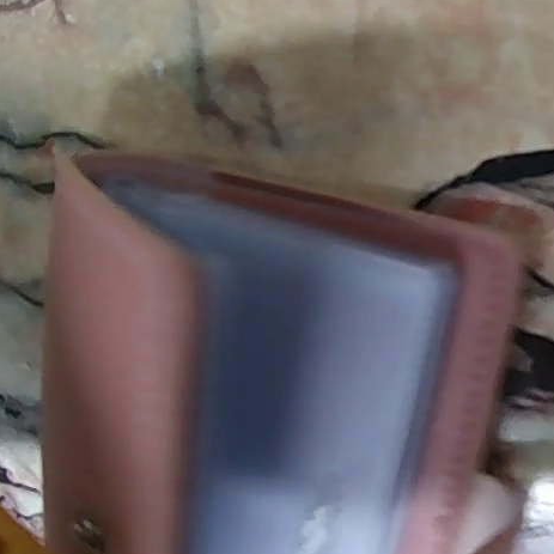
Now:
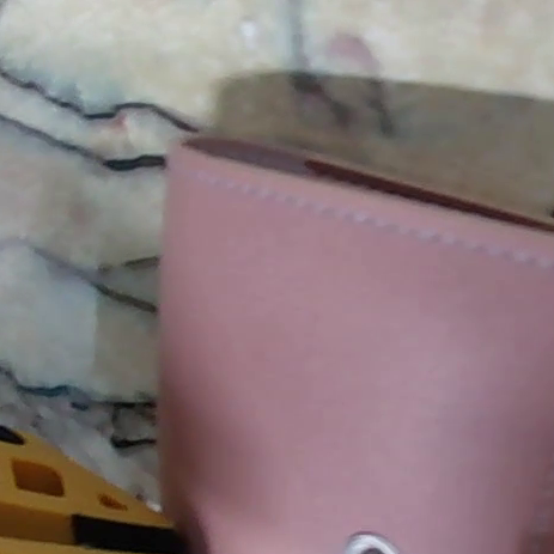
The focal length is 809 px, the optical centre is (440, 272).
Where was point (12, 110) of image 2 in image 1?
out of view
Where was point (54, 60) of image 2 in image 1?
out of view
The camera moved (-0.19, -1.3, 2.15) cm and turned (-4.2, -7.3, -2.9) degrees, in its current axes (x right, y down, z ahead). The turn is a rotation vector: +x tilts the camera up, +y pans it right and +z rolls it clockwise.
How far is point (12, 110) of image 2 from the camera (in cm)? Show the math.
Match in image 1: out of view, so can't triangulate
Estimated depth ≈ 14.8 cm
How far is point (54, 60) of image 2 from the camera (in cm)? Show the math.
Match in image 1: out of view, so can't triangulate
Estimated depth ≈ 14.1 cm
